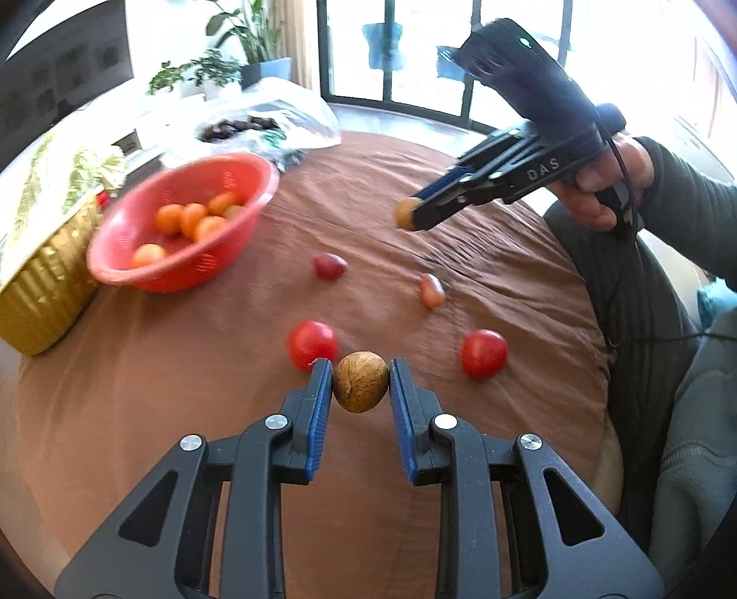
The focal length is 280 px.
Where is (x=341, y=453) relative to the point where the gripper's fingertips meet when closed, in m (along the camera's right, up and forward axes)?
(-0.010, -0.051, 0.007)

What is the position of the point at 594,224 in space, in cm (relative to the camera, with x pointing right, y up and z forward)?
(15.9, 4.8, 13.9)

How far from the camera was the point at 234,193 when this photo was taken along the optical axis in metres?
0.260

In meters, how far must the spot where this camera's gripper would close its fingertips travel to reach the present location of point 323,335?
0.037

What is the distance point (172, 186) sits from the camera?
258 mm

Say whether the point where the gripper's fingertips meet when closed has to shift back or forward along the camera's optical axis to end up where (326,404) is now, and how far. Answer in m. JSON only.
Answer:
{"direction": "back", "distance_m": 0.030}

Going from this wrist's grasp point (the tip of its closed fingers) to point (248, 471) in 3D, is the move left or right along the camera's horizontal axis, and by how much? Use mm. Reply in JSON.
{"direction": "left", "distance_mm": 27}

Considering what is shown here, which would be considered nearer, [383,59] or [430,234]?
[430,234]

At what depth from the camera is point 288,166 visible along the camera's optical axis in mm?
341

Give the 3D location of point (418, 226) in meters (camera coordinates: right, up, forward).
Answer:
(0.041, 0.048, 0.193)

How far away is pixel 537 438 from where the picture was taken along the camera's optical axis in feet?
0.207

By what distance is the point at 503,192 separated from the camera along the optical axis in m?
0.139

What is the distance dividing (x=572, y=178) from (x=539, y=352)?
0.123 m

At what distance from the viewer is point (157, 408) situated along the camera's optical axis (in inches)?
5.71

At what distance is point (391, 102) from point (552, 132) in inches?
98.96

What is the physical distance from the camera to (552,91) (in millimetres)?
104

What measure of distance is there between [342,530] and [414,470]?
9.0cm

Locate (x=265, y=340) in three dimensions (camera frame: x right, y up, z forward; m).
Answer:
(-0.064, -0.031, 0.184)

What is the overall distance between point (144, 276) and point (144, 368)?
2.84 inches

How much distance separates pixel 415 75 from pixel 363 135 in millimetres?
2196

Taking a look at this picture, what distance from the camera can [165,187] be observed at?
9.98 inches

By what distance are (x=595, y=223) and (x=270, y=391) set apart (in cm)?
23.9

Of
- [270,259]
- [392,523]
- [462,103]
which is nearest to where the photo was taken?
[392,523]

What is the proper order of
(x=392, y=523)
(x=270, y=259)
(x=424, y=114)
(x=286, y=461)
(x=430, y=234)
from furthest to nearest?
(x=424, y=114)
(x=430, y=234)
(x=270, y=259)
(x=392, y=523)
(x=286, y=461)

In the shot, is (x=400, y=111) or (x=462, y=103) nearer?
(x=462, y=103)

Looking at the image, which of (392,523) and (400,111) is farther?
(400,111)

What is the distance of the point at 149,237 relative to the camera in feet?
0.799
